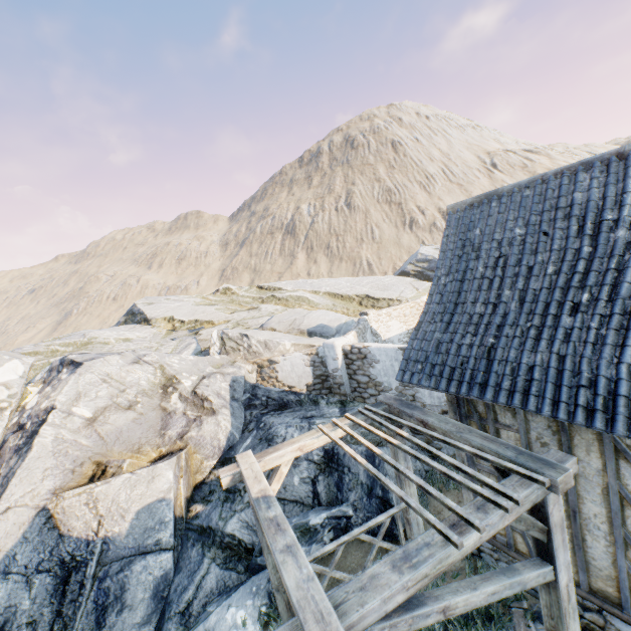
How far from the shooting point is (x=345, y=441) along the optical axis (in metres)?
8.61

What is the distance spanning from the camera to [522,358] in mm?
4376

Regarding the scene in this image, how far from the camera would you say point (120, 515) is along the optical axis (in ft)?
22.3

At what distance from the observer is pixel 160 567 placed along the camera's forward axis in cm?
639

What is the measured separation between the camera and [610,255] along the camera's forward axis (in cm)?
424

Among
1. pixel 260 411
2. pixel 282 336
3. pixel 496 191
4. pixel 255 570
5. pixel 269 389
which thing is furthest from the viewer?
pixel 282 336

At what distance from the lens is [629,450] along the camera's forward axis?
12.2ft

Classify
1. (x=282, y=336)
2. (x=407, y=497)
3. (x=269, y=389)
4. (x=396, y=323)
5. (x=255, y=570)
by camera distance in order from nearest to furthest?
1. (x=407, y=497)
2. (x=255, y=570)
3. (x=269, y=389)
4. (x=282, y=336)
5. (x=396, y=323)

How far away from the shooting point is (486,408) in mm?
5051

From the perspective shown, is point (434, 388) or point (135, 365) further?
point (135, 365)

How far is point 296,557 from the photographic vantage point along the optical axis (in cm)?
305

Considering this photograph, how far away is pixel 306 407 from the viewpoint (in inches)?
383

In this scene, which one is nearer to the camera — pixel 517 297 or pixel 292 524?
pixel 517 297

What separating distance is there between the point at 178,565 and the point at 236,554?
1.15 meters

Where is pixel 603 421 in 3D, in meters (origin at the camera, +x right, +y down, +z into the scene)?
(3.10, 1.14, 3.46)

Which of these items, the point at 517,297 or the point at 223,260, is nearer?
the point at 517,297

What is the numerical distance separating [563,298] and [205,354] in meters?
14.2

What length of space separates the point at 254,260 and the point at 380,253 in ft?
93.2

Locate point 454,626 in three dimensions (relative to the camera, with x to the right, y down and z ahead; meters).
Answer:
(2.05, 4.57, 4.74)

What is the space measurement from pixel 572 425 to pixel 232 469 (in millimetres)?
4745

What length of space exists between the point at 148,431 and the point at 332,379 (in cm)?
595

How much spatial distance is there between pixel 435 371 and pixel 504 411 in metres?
1.12

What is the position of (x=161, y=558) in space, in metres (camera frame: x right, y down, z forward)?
(-3.08, 4.85, 6.45)
